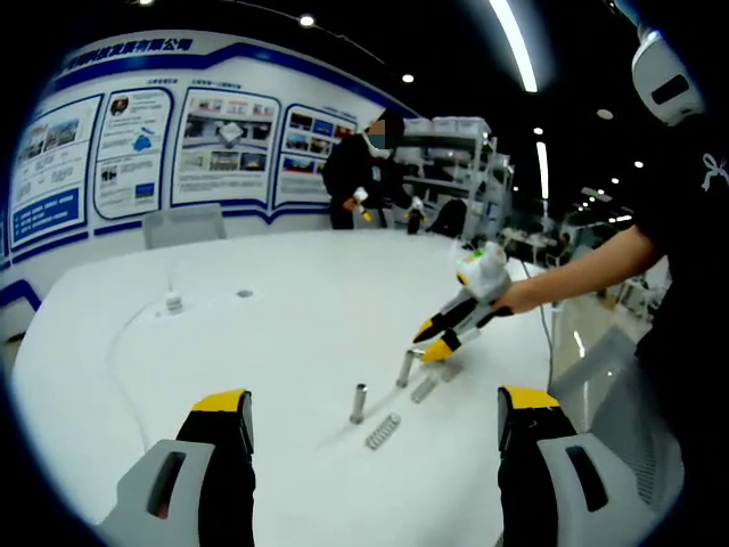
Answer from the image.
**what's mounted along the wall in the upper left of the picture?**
Those are blue and white display panels with text and photos.

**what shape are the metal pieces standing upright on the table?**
They're slim cylinders.

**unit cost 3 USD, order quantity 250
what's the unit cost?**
3 USD

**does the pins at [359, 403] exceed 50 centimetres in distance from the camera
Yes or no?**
No.

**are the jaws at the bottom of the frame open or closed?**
They're open, with a wide gap between the two yellow-tipped jaws.

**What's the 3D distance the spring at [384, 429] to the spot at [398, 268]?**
Approx. 63.9 centimetres.

